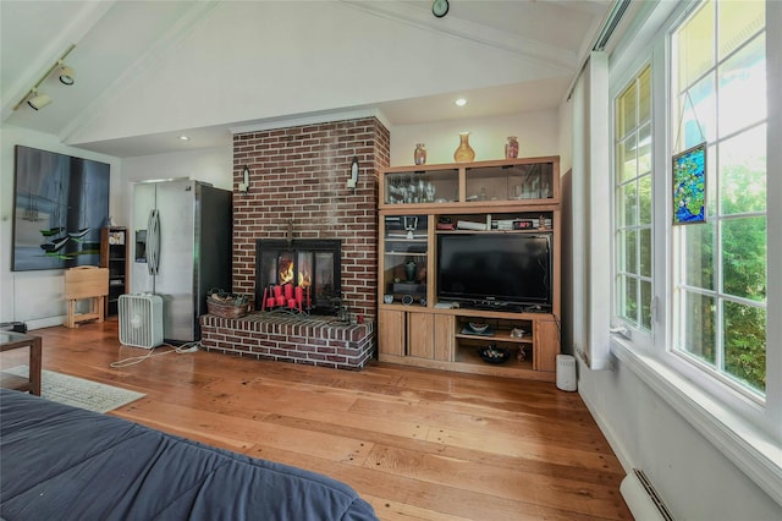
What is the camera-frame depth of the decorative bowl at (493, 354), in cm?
290.0
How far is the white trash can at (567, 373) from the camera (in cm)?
254.3
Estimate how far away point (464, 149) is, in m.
3.213
